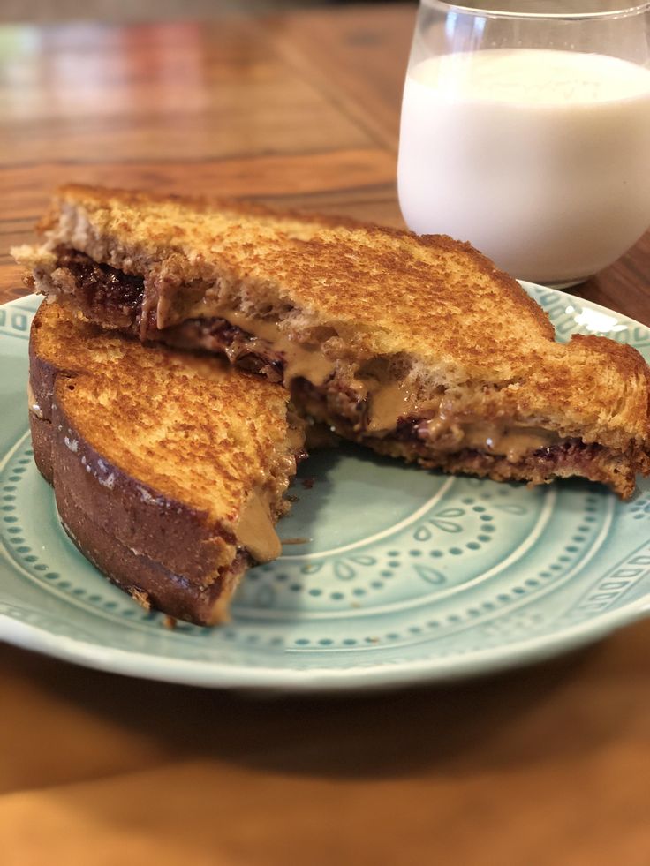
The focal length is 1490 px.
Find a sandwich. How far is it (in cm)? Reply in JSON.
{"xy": [159, 462], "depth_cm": 30.1}
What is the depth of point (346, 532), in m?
0.31
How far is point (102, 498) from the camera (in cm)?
29.5
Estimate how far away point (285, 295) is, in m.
0.34
